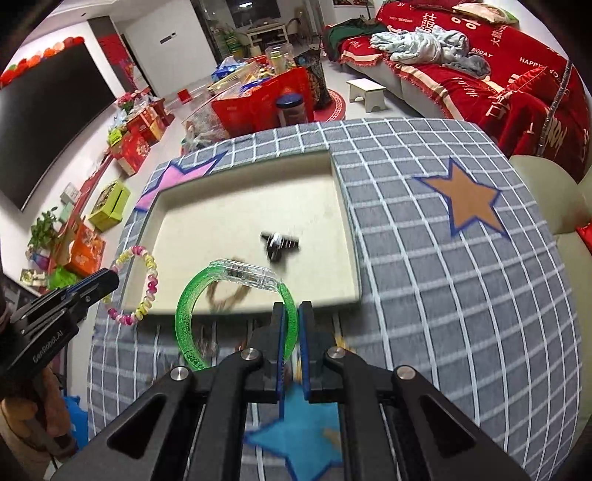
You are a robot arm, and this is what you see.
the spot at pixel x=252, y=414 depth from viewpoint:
0.175 m
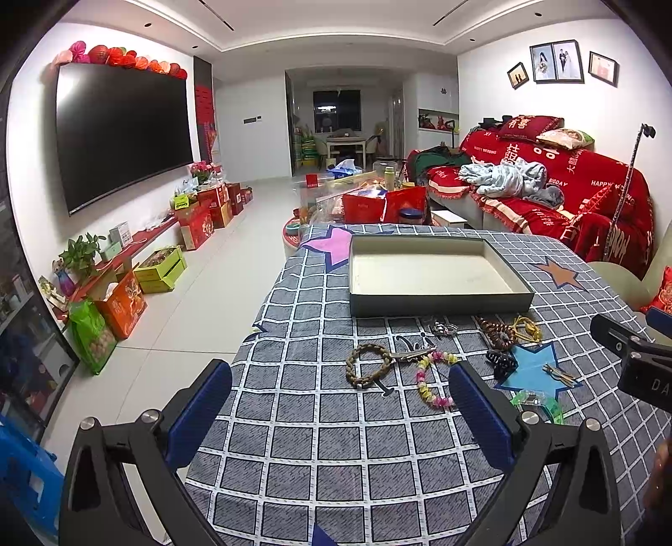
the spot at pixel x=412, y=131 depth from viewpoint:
4.288 m
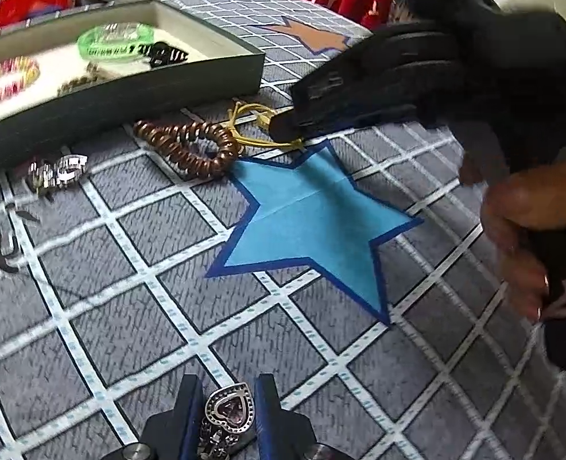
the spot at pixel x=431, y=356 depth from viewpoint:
0.155 m
